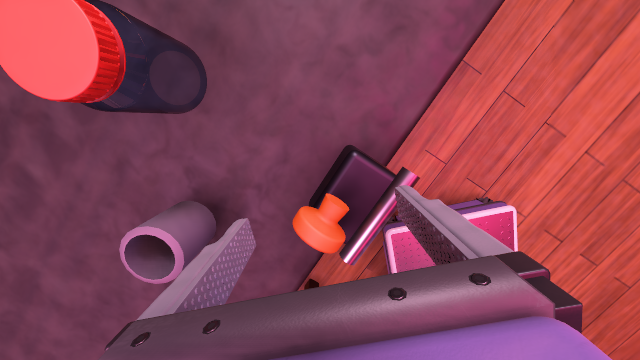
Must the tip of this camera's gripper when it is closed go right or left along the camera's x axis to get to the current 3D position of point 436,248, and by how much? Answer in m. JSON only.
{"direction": "right", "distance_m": 0.053}

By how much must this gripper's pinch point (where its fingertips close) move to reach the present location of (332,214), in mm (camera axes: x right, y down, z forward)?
(8, 0, 16)

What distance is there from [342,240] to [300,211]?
1.68 inches

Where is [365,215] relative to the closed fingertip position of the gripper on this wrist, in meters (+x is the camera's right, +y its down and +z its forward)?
(0.043, 0.007, 0.060)

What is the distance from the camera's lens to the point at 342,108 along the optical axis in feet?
0.906

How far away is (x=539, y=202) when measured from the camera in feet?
3.726

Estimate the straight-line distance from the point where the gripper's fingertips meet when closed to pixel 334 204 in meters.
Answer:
0.019

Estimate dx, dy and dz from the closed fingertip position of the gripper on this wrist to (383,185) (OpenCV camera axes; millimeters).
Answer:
(59, -23, 52)

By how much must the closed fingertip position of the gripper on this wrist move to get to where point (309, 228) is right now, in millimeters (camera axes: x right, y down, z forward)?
(-11, 10, 9)

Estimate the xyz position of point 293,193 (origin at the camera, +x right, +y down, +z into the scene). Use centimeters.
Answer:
(-3.3, 1.7, 30.2)

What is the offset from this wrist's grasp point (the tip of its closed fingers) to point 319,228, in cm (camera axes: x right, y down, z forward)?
(-0.3, 1.0, 1.0)

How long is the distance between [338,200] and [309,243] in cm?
4.6

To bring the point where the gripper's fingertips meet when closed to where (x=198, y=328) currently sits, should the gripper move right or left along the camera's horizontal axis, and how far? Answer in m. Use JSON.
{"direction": "left", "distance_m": 0.035}

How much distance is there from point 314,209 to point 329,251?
0.128ft

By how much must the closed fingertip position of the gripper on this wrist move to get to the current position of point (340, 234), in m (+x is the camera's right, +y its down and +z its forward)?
(0.015, 0.018, 0.022)

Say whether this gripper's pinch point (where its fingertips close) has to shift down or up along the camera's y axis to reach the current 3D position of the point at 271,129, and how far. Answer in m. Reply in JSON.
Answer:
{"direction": "up", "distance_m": 0.087}

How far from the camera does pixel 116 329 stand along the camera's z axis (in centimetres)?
35.6

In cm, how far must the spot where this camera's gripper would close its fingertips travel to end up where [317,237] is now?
1.9

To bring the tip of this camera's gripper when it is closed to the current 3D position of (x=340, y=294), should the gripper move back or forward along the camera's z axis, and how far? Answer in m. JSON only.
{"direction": "back", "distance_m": 0.117}

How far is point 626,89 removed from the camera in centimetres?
101.1
